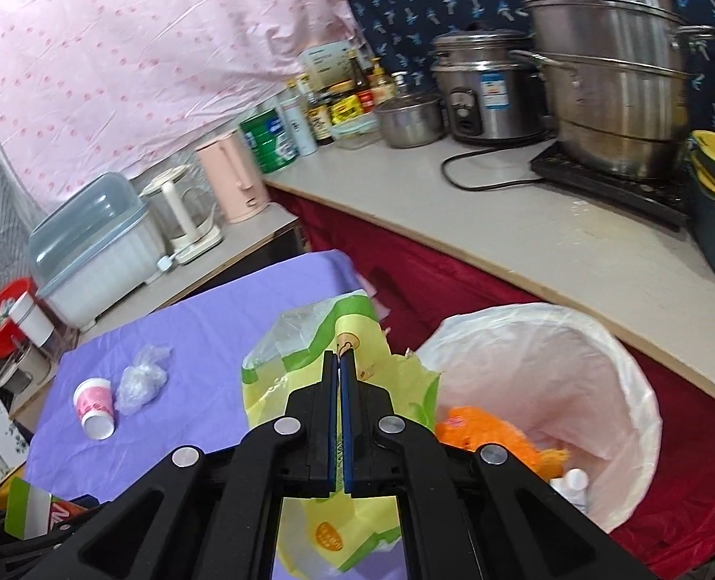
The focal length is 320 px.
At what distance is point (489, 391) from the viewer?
367 mm

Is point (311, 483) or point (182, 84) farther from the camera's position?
point (182, 84)

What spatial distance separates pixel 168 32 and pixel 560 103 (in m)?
1.005

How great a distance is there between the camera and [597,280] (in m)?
0.291

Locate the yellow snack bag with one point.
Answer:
(322, 538)

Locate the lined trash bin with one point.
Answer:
(616,385)

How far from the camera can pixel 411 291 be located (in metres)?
0.757

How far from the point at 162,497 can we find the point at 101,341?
700 millimetres

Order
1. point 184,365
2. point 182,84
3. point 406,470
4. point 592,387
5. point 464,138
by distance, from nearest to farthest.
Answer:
point 406,470, point 592,387, point 184,365, point 464,138, point 182,84

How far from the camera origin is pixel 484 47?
48.0 cm

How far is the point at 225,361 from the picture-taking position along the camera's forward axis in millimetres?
414

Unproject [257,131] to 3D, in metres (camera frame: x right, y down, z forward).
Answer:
(-0.292, -0.471, 0.853)

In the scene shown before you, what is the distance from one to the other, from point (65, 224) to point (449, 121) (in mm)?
992

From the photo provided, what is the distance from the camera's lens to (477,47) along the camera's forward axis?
1.592ft

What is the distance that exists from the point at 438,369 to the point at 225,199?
753mm

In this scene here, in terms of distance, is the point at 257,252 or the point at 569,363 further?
the point at 257,252

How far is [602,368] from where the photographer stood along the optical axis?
0.256 meters

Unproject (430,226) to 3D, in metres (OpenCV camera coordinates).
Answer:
(0.106, -0.091, 0.458)

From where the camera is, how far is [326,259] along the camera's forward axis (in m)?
0.543
